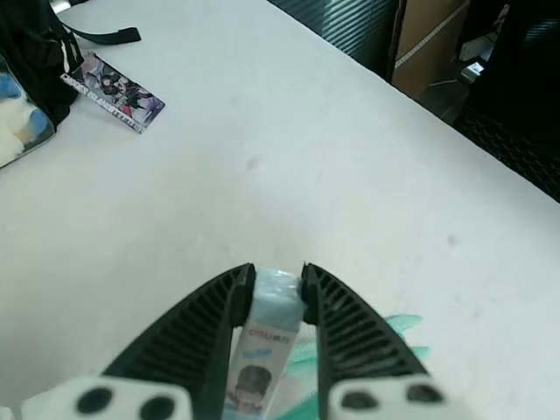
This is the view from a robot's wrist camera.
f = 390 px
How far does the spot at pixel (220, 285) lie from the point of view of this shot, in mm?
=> 123mm.
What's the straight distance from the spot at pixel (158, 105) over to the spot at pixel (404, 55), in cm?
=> 89.6cm.
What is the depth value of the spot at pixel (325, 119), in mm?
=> 474mm.
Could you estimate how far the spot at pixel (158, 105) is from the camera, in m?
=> 0.469m.
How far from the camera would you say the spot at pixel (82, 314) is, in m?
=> 0.357m.
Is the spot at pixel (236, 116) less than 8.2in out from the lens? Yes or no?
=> No.
